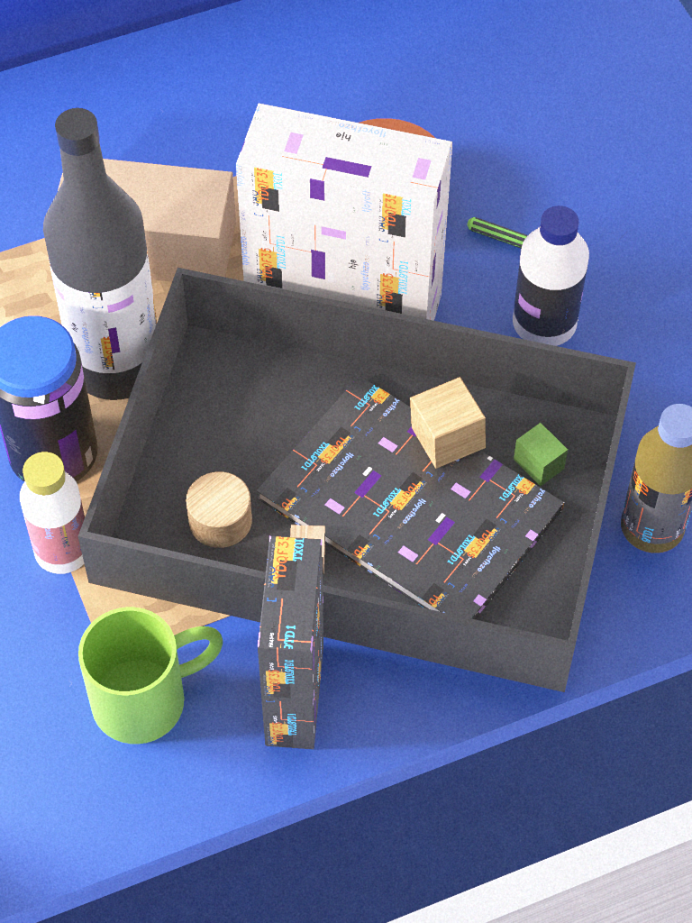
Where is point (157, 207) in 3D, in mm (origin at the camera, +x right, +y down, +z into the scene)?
(-158, -212, 1677)

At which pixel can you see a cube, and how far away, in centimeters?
(448, 422), 157.5 centimeters

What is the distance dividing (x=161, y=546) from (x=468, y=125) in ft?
1.667

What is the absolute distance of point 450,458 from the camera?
5.252ft

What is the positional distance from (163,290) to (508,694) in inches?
18.53

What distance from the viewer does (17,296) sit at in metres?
1.715

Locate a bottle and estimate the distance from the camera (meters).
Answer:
(550, 278), 1.609 meters

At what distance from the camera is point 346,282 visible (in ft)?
5.328

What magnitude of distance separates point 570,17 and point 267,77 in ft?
0.966

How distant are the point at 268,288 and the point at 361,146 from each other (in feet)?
0.503

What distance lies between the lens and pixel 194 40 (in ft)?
6.134

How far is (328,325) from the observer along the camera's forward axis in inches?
64.74

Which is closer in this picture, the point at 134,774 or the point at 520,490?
the point at 134,774

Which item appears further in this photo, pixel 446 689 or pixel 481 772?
pixel 481 772

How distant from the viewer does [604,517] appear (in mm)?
1604

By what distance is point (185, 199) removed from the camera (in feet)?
5.516

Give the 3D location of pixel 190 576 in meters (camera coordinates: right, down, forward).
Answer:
(-0.118, 0.087, 1.516)

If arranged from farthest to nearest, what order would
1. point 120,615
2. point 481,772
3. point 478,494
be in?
point 481,772 > point 478,494 > point 120,615

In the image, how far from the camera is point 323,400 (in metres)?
1.656
